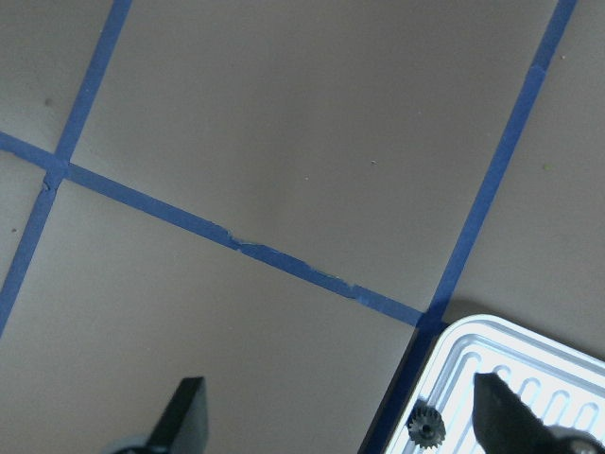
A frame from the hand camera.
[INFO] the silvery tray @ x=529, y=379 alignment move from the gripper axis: right 125mm; down 47mm
